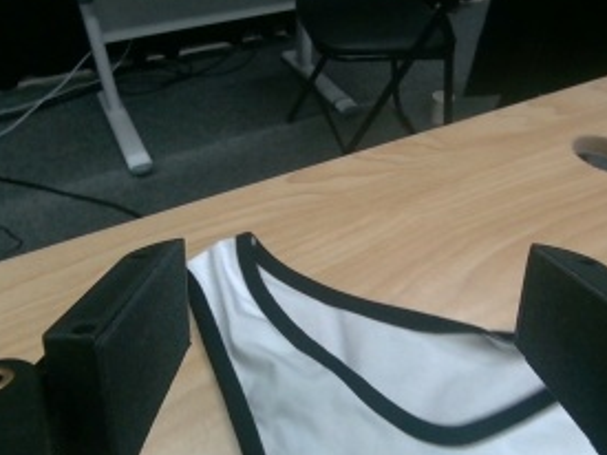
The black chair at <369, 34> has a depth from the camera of 1169 millimetres.
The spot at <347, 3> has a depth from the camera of 1314 millimetres.
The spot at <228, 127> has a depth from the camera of 1635 millimetres.
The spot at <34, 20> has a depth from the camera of 1604 millimetres.
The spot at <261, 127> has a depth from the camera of 1638 millimetres.
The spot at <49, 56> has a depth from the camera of 1710 millimetres.
